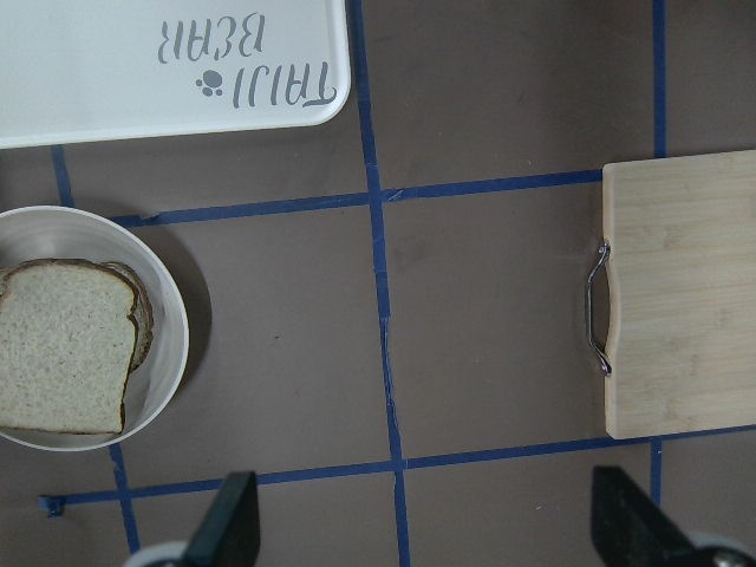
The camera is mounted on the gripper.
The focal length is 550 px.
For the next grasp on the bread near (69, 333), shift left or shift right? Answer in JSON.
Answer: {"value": "left"}
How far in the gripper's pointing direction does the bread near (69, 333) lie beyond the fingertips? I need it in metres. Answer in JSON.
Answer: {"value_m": 0.25}
